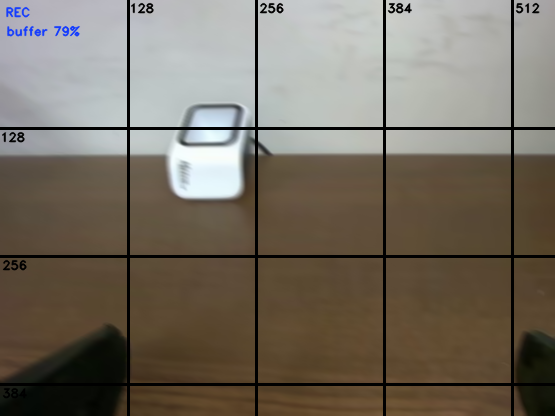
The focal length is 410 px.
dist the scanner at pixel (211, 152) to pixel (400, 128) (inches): 11.1
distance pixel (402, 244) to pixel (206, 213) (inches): 9.1
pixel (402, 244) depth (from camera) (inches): 16.1
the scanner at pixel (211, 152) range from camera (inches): 19.5
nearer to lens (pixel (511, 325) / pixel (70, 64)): pixel (511, 325)
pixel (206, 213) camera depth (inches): 19.4
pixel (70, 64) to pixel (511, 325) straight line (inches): 25.5
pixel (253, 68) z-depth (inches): 22.7
